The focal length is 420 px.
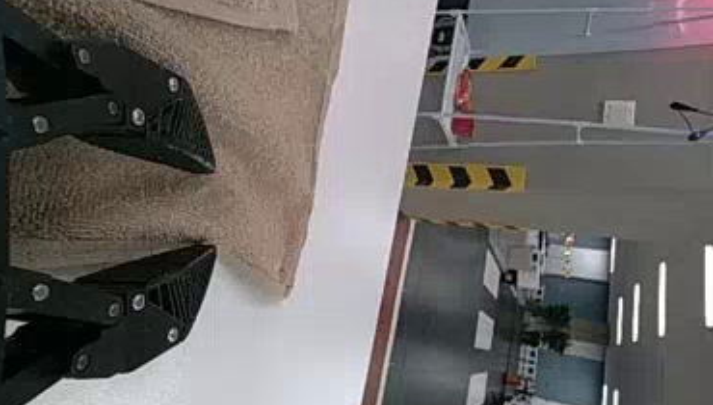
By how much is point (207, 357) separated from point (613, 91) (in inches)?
85.34

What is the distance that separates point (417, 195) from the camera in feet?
7.818

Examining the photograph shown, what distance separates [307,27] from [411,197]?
7.308ft

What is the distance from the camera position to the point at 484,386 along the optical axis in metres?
7.453

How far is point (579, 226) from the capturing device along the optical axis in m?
2.332

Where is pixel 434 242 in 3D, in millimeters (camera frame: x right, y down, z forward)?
(688, 349, 3693)

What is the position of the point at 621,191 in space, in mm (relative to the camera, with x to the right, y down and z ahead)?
(1141, -46, 1784)

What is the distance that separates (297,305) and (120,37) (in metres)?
0.203

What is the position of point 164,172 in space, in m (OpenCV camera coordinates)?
(-0.093, -0.015, 0.204)

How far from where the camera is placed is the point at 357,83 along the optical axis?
0.365m

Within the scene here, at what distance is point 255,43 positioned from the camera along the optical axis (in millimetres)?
236

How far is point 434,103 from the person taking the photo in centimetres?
227.1

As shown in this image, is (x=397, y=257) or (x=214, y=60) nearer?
(x=214, y=60)

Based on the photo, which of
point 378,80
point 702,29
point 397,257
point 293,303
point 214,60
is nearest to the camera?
point 214,60

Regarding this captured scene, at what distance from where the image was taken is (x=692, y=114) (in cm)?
172.1

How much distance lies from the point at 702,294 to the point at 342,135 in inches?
269.03

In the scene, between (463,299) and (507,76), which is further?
(463,299)

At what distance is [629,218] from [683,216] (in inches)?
8.55

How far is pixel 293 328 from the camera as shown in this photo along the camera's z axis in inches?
12.01

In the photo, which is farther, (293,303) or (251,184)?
(293,303)

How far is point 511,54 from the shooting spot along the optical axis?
217.1 cm

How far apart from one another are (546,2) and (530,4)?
7.0cm

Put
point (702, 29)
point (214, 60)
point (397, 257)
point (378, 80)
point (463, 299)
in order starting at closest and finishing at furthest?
1. point (214, 60)
2. point (378, 80)
3. point (702, 29)
4. point (397, 257)
5. point (463, 299)
